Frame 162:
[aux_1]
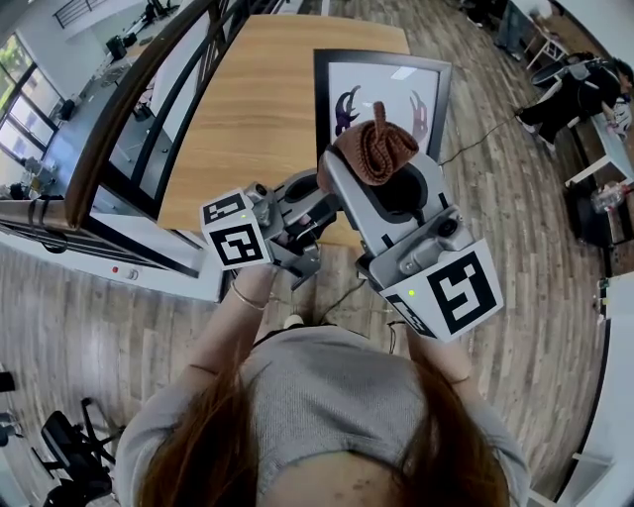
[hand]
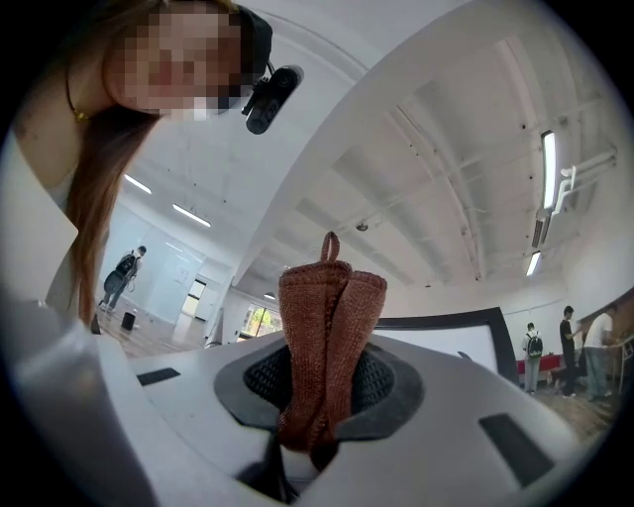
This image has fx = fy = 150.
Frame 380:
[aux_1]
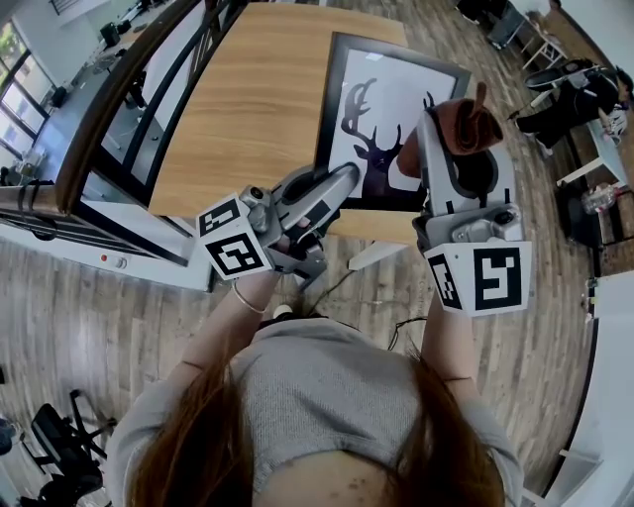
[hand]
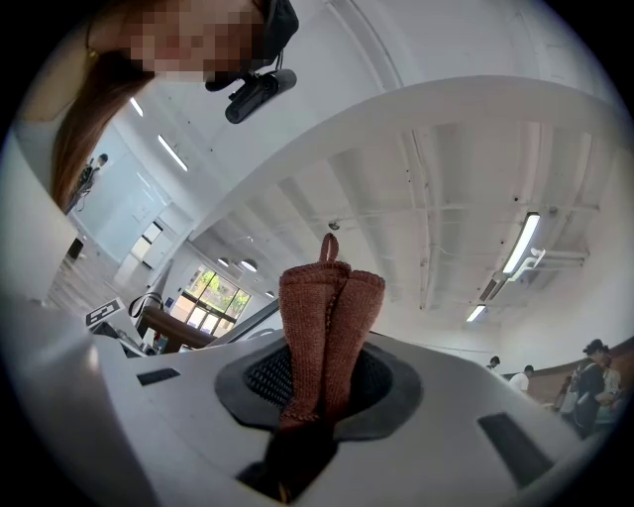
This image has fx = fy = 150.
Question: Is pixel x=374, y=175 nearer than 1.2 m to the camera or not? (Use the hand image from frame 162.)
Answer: no

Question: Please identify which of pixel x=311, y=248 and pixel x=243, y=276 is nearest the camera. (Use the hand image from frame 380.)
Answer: pixel x=311, y=248

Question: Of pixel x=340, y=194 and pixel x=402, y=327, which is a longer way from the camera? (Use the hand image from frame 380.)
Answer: pixel x=402, y=327

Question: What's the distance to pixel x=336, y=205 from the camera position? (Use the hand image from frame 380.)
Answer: 3.12 m

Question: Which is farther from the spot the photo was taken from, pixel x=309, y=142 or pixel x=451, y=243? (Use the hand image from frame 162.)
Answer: pixel x=451, y=243

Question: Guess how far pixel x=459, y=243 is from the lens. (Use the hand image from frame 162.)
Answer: 2.80 m

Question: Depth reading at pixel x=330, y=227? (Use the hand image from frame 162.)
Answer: 3.92 m

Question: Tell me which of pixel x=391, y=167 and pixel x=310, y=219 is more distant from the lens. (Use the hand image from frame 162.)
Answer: pixel x=310, y=219

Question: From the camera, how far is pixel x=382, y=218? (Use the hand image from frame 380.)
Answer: 2.73 m

